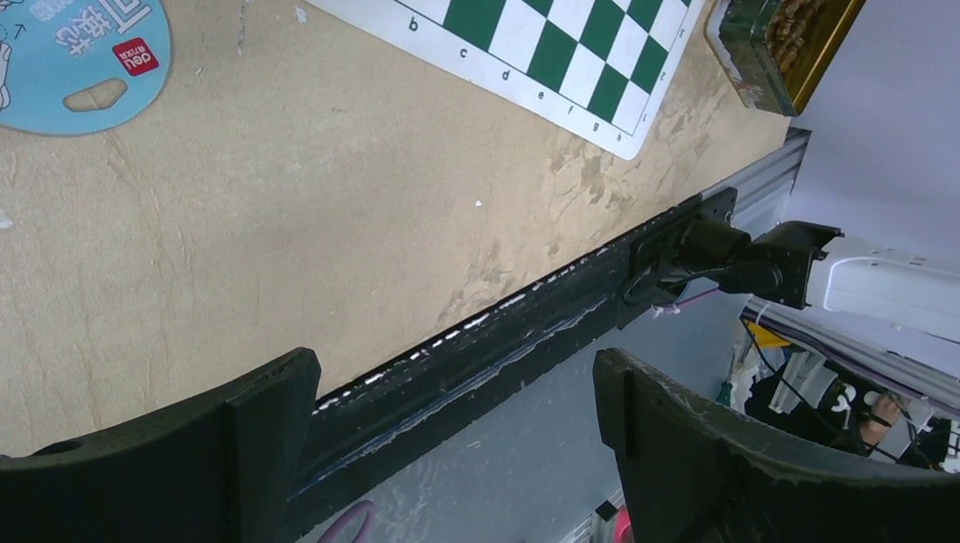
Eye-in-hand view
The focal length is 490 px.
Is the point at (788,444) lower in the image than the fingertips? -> yes
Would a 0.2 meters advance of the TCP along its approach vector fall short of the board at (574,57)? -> yes
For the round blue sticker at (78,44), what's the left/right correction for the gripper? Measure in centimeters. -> left 14.7
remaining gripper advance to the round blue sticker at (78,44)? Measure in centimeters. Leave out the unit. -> 10.7
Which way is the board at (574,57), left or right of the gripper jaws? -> right
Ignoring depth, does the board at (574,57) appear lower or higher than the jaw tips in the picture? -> higher
